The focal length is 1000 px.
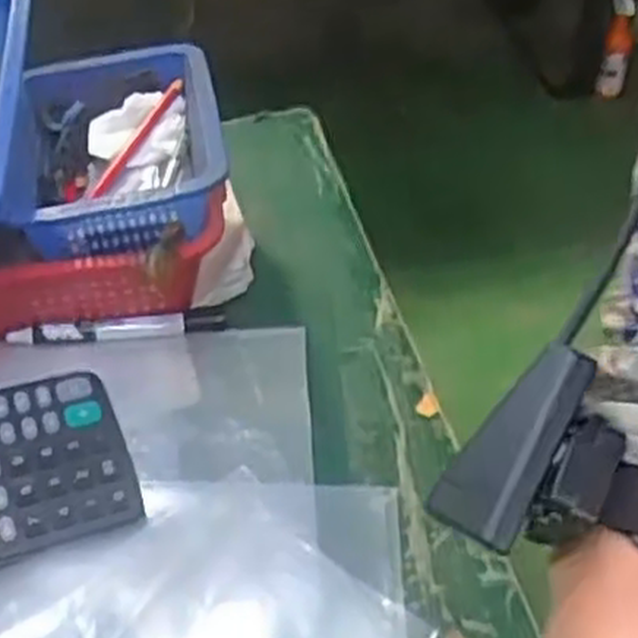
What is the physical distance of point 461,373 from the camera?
1.89 m

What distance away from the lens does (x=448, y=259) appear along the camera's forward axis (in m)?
2.06

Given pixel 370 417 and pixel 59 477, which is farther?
pixel 370 417

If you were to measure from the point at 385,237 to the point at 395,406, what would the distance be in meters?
1.30

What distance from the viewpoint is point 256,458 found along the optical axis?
0.66m

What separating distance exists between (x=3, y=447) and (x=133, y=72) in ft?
1.12

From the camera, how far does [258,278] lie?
773mm

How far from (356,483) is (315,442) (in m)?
0.04

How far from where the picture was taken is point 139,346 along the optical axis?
0.73 metres

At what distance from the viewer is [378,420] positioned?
0.69 meters

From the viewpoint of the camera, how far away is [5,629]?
22.60 inches

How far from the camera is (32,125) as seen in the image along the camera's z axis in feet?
2.57

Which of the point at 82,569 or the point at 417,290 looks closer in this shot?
the point at 82,569

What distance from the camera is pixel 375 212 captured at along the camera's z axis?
1.96 metres

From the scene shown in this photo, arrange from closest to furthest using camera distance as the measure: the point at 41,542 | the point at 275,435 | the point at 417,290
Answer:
1. the point at 41,542
2. the point at 275,435
3. the point at 417,290

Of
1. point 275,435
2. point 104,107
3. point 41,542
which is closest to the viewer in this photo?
point 41,542

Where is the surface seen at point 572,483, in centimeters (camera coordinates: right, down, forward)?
(7.8, 5.1, 32.0)

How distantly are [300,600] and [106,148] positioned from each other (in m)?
0.39

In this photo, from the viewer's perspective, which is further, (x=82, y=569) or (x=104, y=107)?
(x=104, y=107)

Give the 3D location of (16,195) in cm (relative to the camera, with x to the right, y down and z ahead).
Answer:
(-23.2, -9.5, 74.6)

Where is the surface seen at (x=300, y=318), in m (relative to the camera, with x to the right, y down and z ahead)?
(-0.015, -0.001, 0.748)

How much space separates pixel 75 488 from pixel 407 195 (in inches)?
57.10

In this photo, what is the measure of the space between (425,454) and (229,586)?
15.9 cm
